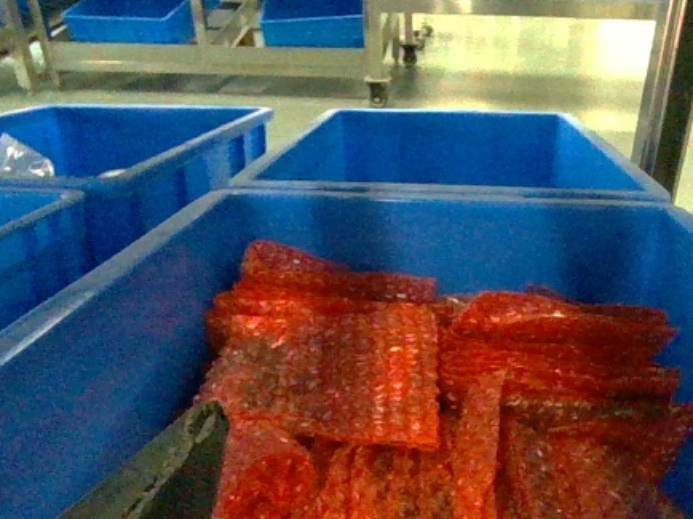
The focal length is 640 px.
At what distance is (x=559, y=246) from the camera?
0.478 metres

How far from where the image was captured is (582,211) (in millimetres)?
466

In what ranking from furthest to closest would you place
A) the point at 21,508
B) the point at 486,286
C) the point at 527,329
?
1. the point at 486,286
2. the point at 527,329
3. the point at 21,508

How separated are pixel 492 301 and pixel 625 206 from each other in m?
0.147

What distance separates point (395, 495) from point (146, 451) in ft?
0.747

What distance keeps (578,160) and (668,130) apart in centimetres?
10.5

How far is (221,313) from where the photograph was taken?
44.4 cm

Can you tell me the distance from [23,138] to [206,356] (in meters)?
0.659

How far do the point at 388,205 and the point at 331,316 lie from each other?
108mm

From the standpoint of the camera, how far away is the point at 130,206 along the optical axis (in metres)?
0.564

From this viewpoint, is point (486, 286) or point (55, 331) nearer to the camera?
point (55, 331)

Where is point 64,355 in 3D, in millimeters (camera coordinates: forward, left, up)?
(290, 120, -42)

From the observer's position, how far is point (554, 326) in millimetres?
390

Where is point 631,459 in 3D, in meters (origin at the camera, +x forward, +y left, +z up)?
(0.355, -0.166, -0.117)

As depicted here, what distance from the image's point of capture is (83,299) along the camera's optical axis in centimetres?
30.8

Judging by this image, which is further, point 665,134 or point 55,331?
point 665,134

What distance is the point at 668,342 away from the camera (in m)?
0.393

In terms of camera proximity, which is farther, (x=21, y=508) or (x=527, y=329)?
(x=527, y=329)

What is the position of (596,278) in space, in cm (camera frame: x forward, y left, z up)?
(48.0, -19.4, -1.5)

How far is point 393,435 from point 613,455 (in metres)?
0.138

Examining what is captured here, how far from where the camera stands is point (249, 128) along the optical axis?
2.828 feet

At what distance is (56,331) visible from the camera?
285 millimetres

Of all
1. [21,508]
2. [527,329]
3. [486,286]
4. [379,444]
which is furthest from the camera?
[486,286]
